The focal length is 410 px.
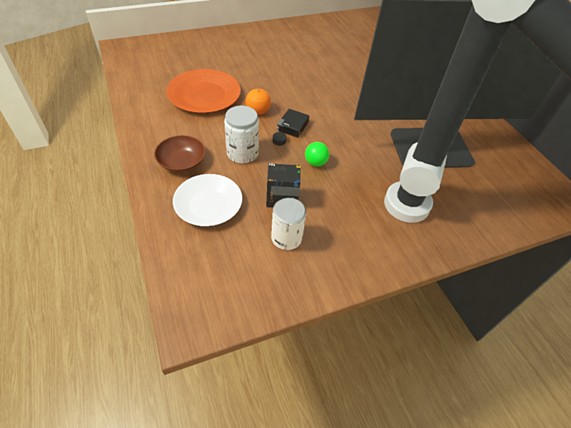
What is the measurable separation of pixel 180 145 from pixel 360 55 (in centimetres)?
80.1

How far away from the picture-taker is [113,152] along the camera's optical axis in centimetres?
233.4

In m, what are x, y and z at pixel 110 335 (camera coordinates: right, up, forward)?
(-0.715, -0.499, 1.673)

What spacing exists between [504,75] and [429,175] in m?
0.377

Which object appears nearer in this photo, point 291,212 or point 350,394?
point 291,212

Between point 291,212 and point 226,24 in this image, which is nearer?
point 291,212

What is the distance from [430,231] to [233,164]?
55.1cm

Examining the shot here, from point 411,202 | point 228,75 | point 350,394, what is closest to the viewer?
point 411,202

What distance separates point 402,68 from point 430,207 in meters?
0.352

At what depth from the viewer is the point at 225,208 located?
1.027 metres

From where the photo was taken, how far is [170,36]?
1533 mm

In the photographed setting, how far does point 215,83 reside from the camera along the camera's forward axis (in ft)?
4.447

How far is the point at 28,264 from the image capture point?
1.854 meters

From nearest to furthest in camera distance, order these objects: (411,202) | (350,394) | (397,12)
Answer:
1. (397,12)
2. (411,202)
3. (350,394)

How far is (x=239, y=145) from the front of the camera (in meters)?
1.077

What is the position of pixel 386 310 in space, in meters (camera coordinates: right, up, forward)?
(0.450, -0.431, 1.818)

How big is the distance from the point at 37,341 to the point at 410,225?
5.001 feet

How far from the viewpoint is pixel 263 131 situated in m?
1.226

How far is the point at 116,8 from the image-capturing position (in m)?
1.435

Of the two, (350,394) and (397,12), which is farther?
(350,394)

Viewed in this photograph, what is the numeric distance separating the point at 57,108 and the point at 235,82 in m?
1.758

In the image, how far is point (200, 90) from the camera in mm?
1329

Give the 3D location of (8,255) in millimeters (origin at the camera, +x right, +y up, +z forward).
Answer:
(-1271, -192, 1875)
